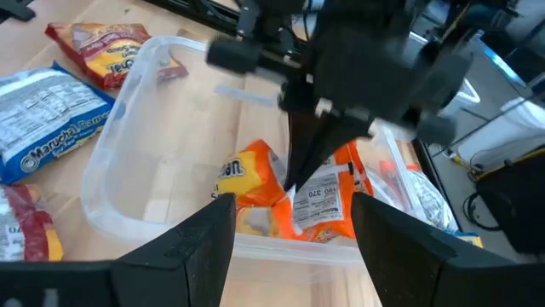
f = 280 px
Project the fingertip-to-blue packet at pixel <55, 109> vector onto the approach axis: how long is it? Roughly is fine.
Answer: About 18 cm
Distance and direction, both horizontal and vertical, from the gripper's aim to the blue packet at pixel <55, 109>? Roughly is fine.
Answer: 22 cm to the left / 0 cm up
